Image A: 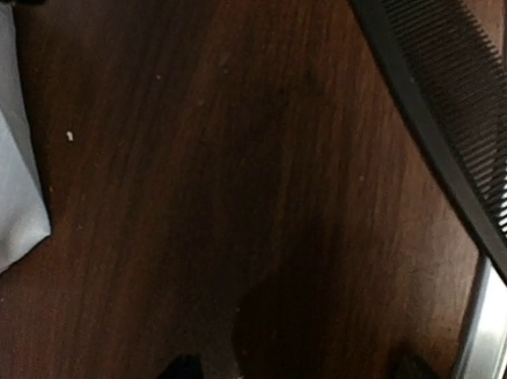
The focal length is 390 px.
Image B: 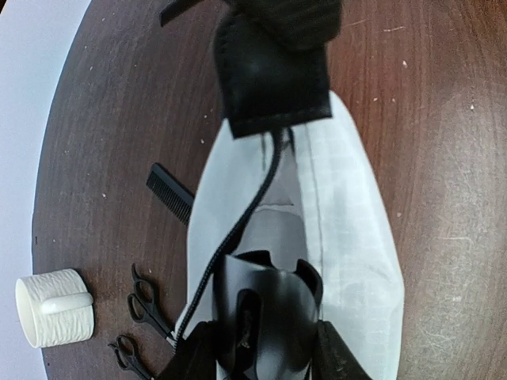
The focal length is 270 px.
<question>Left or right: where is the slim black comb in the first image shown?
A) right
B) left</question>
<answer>A) right</answer>
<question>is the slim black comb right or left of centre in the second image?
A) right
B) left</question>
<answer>B) left</answer>
